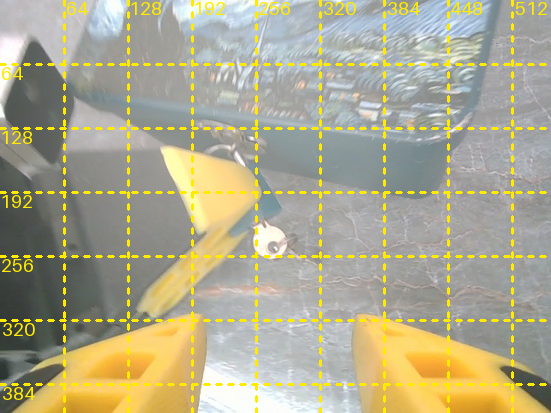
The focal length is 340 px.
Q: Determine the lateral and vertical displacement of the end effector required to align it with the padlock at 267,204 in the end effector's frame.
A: Left: 0.5 centimetres, up: 1.0 centimetres.
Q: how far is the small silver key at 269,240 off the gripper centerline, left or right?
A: Left: 0.4 centimetres.
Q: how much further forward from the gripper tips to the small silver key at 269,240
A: Approx. 5.3 centimetres.
